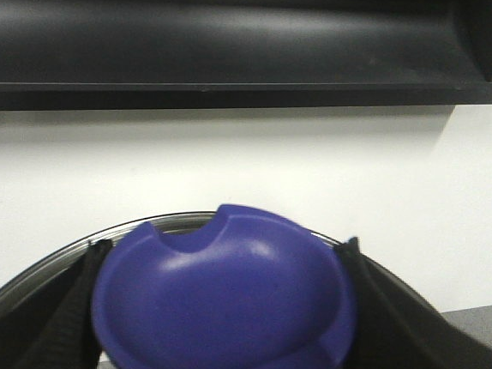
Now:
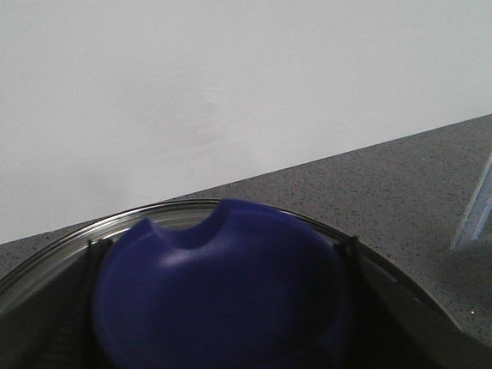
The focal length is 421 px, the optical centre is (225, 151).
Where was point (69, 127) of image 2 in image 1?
hidden
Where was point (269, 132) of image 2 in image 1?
hidden
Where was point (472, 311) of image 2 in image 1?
out of view
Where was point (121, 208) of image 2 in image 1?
hidden
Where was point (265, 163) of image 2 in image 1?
hidden
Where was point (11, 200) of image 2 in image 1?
hidden
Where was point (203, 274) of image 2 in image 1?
moved
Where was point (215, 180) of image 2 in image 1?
hidden
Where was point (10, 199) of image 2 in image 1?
hidden
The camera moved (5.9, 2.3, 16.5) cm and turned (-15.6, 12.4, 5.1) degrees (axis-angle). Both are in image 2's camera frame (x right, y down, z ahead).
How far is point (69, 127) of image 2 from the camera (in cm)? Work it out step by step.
Match in image 1: hidden, so can't triangulate
Depth ≈ 34.8 cm
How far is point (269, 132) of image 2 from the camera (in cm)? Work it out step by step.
Match in image 1: hidden, so can't triangulate
Depth ≈ 45.0 cm
